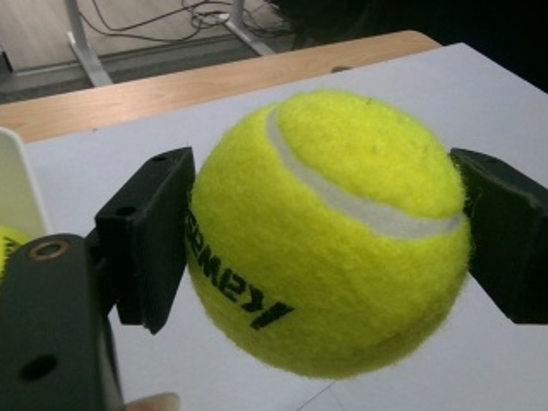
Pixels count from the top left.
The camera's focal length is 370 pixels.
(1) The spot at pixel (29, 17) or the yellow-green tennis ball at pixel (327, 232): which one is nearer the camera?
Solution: the yellow-green tennis ball at pixel (327, 232)
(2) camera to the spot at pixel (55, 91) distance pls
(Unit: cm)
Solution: about 149.1 cm
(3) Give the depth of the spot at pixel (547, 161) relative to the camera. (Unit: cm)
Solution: about 42.2 cm
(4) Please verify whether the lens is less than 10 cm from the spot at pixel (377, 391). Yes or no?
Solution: no
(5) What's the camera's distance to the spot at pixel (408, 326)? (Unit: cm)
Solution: about 7.3 cm
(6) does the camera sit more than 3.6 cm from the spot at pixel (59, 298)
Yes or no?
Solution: yes
